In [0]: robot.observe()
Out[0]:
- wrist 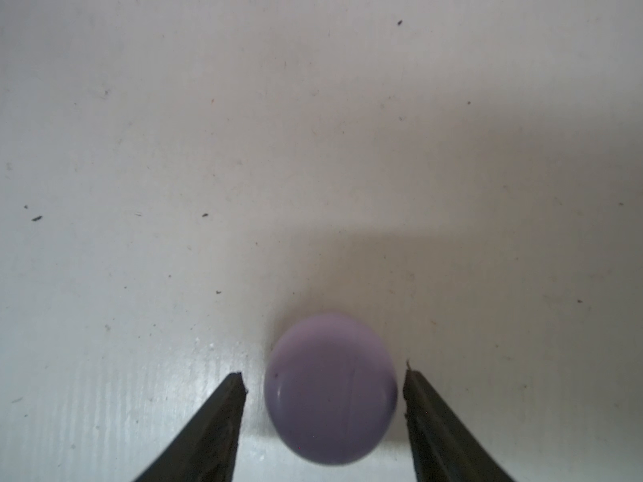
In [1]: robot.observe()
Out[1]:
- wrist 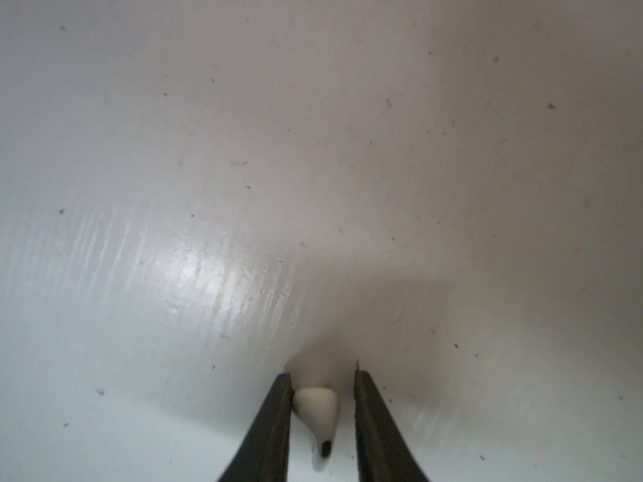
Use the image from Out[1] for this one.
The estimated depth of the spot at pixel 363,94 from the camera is 8 cm.
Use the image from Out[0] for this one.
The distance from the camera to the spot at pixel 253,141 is 12 cm.
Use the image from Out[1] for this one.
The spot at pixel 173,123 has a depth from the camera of 8 cm.
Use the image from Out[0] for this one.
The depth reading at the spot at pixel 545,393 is 11 cm.
